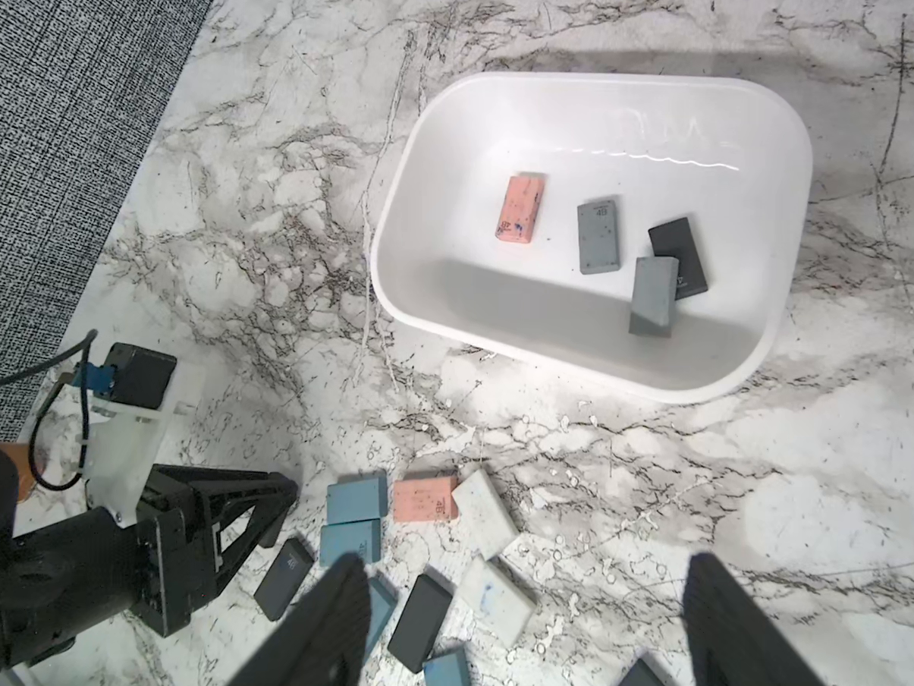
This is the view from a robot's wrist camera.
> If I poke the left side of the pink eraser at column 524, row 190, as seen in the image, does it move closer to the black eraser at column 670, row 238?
yes
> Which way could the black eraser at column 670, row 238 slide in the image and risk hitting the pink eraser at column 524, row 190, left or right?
left
